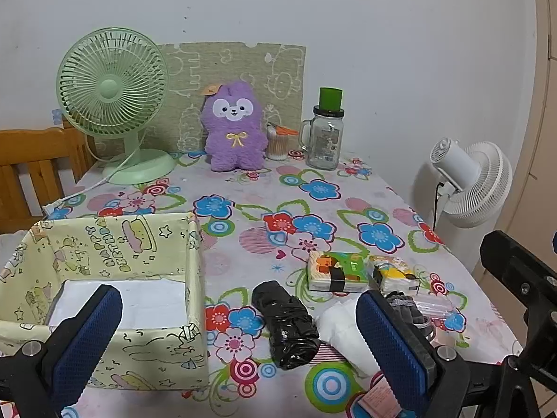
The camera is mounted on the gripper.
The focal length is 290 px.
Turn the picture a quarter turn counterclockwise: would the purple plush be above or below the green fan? above
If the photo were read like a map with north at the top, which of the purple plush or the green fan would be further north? the green fan
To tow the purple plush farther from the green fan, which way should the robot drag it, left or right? right
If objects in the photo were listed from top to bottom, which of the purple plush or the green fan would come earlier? the green fan
